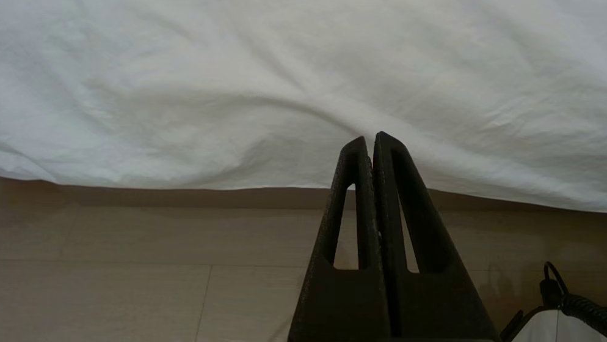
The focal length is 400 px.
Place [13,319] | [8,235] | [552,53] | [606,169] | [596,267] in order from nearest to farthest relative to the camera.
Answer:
1. [552,53]
2. [606,169]
3. [596,267]
4. [13,319]
5. [8,235]

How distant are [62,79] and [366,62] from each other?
294 millimetres

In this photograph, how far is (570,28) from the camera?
0.326 meters

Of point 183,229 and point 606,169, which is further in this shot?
point 183,229

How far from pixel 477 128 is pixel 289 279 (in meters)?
0.525

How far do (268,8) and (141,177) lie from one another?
0.218 meters

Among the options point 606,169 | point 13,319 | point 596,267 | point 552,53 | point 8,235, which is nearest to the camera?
point 552,53

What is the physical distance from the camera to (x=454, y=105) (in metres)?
0.356

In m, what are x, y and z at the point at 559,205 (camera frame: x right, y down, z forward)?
(0.280, 0.038, 0.415)

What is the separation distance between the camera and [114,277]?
32.74 inches

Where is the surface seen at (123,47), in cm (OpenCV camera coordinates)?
(-16.6, -11.5, 38.5)

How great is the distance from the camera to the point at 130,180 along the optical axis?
0.434 meters

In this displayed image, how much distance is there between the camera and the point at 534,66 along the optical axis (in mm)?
336

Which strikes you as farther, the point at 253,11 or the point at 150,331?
the point at 150,331

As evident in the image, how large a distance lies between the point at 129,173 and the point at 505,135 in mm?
380

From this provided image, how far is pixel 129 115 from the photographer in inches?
16.09

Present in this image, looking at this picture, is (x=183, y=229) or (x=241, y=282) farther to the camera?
(x=183, y=229)

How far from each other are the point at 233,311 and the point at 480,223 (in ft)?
1.701

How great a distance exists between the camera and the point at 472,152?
38.1cm

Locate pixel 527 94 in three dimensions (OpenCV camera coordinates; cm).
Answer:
(20.3, -6.9, 34.5)

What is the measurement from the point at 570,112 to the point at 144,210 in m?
0.828

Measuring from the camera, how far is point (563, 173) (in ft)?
1.266

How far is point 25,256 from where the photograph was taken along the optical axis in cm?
88.2
